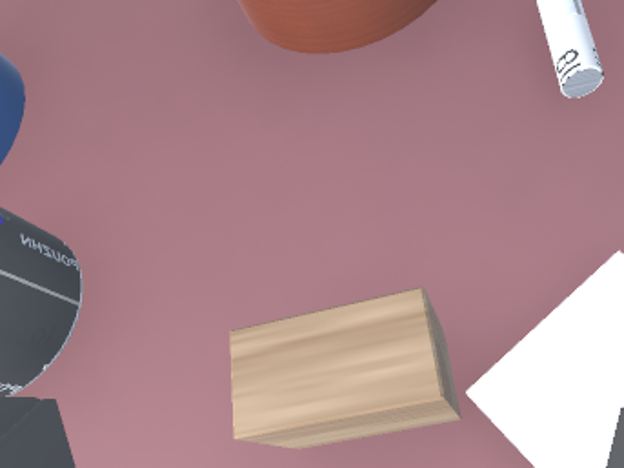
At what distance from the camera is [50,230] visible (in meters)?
0.246

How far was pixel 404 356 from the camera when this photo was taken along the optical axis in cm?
11.8

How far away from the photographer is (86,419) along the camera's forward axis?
19.5 cm

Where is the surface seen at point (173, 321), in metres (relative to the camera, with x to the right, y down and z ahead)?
(-0.052, 0.034, 0.200)

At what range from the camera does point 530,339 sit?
0.140 metres

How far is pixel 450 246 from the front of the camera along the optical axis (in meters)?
0.172

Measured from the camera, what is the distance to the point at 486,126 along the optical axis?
0.620 feet

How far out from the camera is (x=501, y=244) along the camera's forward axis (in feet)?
0.544

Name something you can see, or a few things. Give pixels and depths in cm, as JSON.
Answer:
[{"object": "battery", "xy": [568, 31], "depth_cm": 17.7}, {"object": "block", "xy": [342, 372], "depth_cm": 12.1}]

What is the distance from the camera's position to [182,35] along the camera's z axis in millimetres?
274
